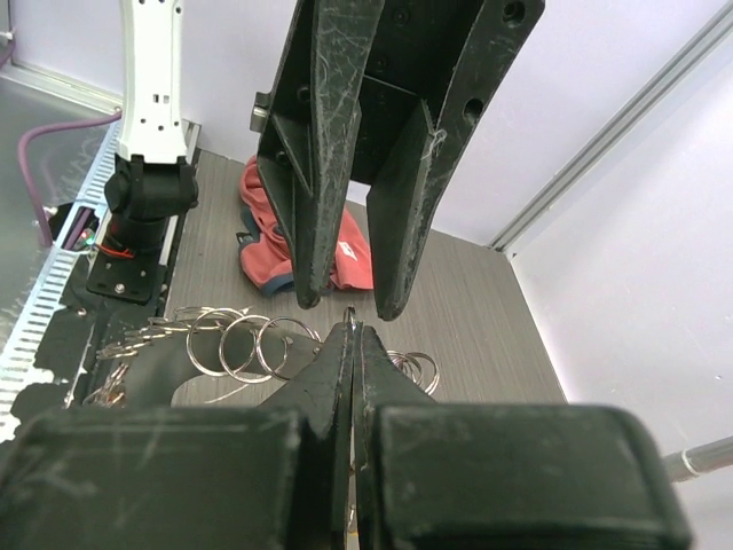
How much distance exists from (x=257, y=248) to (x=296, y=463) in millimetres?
635

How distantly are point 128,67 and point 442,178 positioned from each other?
41.8 centimetres

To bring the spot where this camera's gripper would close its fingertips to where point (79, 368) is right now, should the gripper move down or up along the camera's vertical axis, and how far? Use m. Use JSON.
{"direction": "down", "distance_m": 0.074}

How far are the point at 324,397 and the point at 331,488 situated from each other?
0.030 meters

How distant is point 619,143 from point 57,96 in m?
0.990

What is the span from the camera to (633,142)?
0.846 m

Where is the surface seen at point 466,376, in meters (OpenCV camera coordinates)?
(0.174, 0.157, 0.735)

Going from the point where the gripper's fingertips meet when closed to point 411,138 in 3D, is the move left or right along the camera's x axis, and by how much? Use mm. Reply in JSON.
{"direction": "right", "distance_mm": 22}

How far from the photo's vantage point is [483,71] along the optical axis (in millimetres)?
154

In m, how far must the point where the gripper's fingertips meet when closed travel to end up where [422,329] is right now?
0.617

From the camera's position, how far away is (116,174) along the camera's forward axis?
0.484 m

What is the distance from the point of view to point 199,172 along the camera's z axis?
738 mm

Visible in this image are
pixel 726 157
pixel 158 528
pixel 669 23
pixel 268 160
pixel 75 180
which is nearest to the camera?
pixel 158 528

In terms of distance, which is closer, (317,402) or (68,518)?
(68,518)

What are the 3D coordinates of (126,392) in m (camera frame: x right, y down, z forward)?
(-0.242, 0.116, 0.462)

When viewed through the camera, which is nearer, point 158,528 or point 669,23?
point 158,528

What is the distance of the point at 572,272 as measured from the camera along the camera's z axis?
906 millimetres

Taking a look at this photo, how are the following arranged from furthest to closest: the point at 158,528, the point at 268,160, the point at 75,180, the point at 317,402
1. the point at 75,180
2. the point at 268,160
3. the point at 317,402
4. the point at 158,528

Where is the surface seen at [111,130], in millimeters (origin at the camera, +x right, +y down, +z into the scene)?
(-387, -234, 694)

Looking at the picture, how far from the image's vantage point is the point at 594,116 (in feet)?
2.827

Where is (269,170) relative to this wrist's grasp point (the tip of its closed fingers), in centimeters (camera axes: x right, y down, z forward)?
(-3.6, -6.4, 3.9)

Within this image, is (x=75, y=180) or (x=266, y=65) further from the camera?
(x=266, y=65)

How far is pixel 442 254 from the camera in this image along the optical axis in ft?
3.038

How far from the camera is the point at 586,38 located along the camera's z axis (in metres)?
0.749

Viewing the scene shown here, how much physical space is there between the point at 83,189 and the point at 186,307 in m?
0.224

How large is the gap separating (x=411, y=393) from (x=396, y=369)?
1.4 centimetres

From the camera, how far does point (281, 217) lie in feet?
0.584
